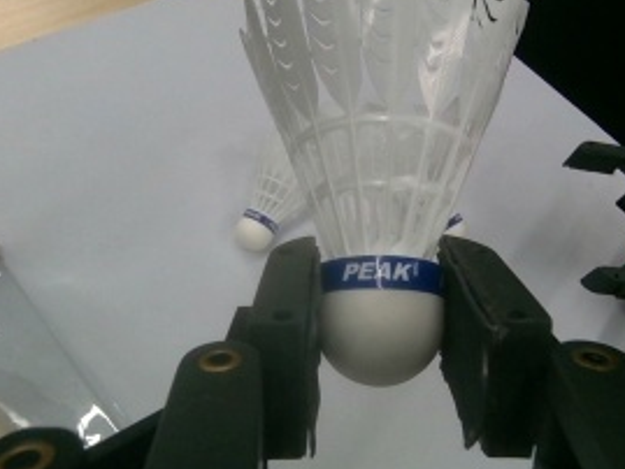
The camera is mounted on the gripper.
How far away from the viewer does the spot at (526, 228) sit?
About 437 millimetres.
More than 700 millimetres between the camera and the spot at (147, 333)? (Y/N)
N
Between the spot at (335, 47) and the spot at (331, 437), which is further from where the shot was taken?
The spot at (331, 437) is deeper.
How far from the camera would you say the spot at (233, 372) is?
Somewhere near 67 millimetres.
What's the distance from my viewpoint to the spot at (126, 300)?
About 322 millimetres.
